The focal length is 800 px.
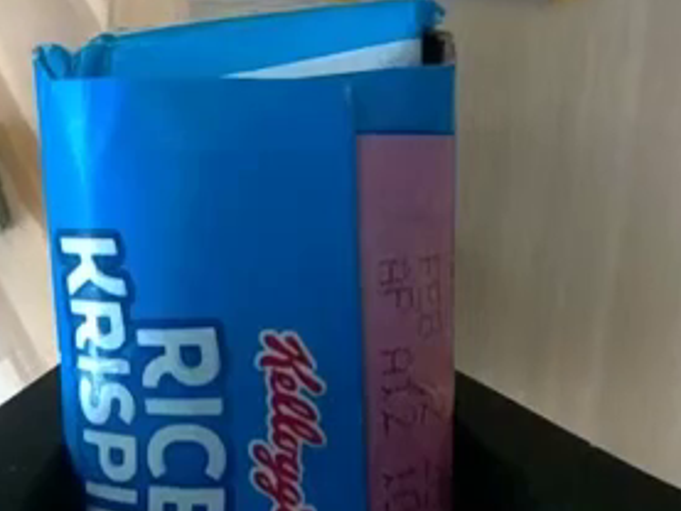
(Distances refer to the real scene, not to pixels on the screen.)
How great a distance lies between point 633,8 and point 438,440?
13.6 centimetres

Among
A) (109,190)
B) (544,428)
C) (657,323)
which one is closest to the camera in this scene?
(109,190)

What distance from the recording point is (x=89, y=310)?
66 mm

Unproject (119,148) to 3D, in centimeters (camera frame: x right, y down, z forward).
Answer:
(-1.8, -0.9, 6.3)

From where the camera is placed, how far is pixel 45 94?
67mm

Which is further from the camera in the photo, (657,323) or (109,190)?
(657,323)

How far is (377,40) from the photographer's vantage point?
6.9 centimetres

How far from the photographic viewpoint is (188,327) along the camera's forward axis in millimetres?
64

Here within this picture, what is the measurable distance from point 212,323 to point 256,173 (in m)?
0.013

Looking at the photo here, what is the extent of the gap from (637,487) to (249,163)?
0.141 ft

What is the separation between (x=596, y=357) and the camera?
0.187 metres

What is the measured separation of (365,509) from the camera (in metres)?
0.068

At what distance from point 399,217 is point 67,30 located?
0.235 m

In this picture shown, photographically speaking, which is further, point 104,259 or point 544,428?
point 544,428

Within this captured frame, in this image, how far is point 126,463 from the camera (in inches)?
2.59

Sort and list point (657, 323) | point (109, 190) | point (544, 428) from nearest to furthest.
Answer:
point (109, 190), point (544, 428), point (657, 323)

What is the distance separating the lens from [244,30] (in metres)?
0.069

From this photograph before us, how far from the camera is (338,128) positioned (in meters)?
0.065

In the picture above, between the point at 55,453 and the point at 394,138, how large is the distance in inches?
1.60

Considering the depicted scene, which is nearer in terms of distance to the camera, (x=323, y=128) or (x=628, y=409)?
(x=323, y=128)

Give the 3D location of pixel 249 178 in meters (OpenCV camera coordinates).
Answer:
(-0.007, -0.006, 0.064)

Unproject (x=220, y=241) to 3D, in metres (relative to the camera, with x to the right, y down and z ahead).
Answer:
(-0.010, -0.001, 0.064)
